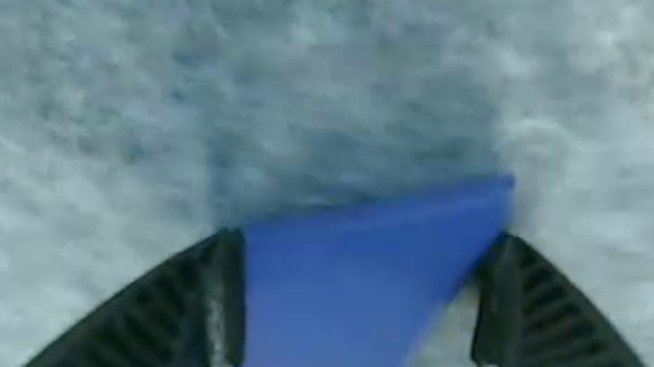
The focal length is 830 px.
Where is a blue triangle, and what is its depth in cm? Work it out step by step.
Pixel: (349, 284)
Edges: (244, 243), (406, 357)
Size in the image = √((406 − 244)² + (357 − 243)²) = 198 px
Actual size ≈ 2.7 cm
Distance from the camera = focal length × actual size ÷ size in the image = 830 × 2.7 ÷ 198 = 11.3 cm
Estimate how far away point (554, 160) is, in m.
0.108
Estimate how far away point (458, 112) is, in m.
0.108
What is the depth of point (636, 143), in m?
0.106
